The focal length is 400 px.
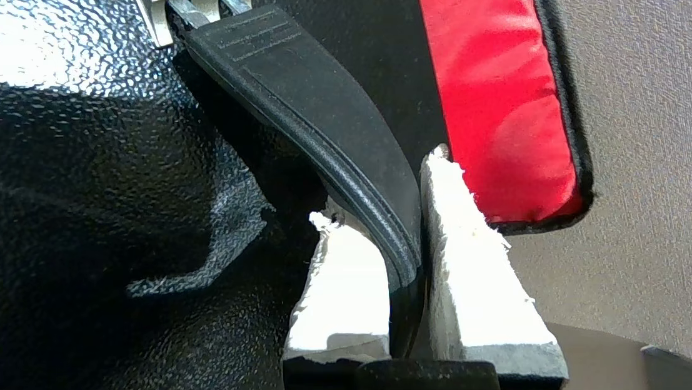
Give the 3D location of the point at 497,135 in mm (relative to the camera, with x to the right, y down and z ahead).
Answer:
(111, -43, 287)

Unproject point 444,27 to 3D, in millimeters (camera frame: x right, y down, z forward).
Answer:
(67, -114, 270)

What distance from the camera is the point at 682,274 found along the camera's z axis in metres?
0.25

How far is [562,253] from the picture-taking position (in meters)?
0.31

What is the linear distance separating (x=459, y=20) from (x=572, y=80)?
8.2 centimetres

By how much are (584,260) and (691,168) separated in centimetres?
10.8

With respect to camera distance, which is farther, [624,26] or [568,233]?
[568,233]

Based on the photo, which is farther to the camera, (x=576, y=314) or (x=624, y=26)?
(x=576, y=314)

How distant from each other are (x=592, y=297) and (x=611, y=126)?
15.1 cm

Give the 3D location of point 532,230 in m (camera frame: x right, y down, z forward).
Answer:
(0.150, 0.028, 0.316)

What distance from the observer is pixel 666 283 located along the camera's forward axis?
0.26m

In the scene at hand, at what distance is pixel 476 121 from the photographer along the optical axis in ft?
0.95

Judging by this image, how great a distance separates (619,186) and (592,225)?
0.127 feet

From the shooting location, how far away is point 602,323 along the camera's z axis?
31.8 centimetres

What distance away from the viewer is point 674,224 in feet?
0.78

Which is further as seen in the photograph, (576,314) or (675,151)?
(576,314)

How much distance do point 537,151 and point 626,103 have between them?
0.210 feet

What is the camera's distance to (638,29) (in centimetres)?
20.0

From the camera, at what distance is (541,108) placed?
10.27 inches

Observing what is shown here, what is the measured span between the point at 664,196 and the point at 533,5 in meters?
0.14

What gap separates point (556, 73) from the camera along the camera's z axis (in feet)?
0.80
